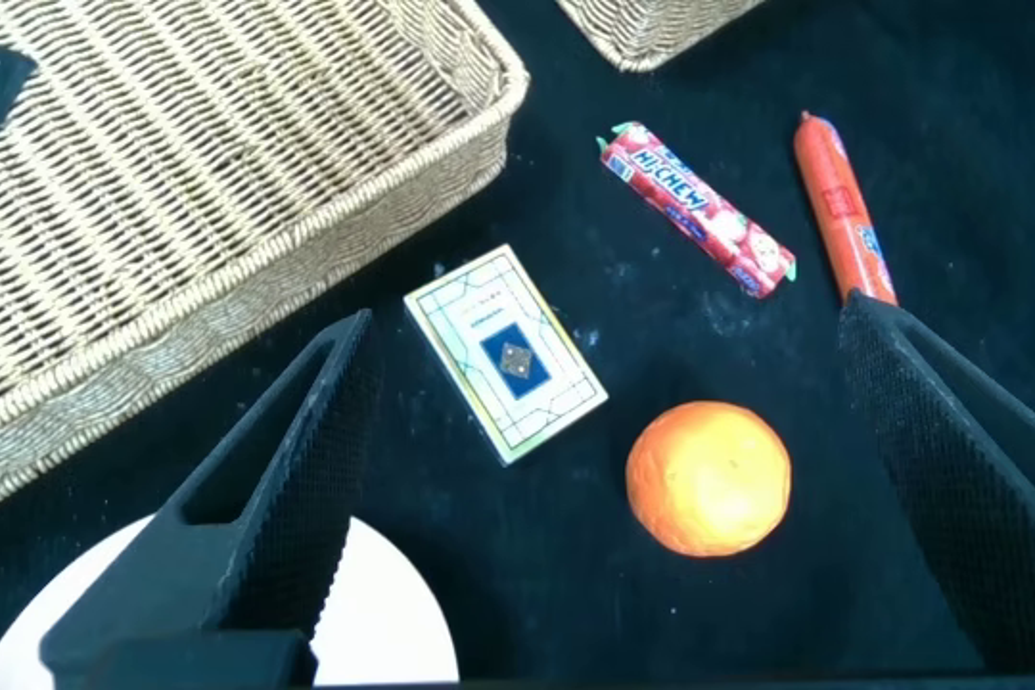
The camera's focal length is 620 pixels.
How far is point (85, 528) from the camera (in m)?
0.260
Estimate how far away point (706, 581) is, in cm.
30.8
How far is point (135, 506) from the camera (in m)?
0.266
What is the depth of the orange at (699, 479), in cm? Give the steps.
Actual span ≈ 7.0 cm
Endpoints: (627, 479), (790, 479)
Apparent span = 790 - 627 = 163 px
Distance from the camera = focal length × actual span / apparent span = 620 × 7.0 / 163 = 26.6 cm
